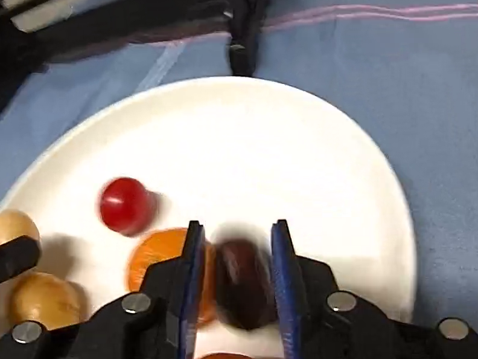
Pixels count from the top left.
Q1. When the white plate @ (230,153) is moved to the cherry tomato @ (125,205), does it go right or left in the photo?
A1. left

Q2. Is the cherry tomato @ (125,205) narrower than 14 mm or not?
A2. nope

Q3. Which side of the image would the cherry tomato @ (125,205) move toward on its way to the dark brown fruit @ (243,281), the left or the right?
A3. right

Q4. In the image, does the white plate @ (230,153) appear up or down from the dark brown fruit @ (243,281)?
A4. up

Q5. If the robot picked up the cherry tomato @ (125,205) and carried it to the dark brown fruit @ (243,281), would that object end up farther from the camera or closer to it than where it started?
A5. closer

Q6. Up or down in the image: which way must the dark brown fruit @ (243,281) move to reach the cherry tomato @ (125,205)?
A6. up

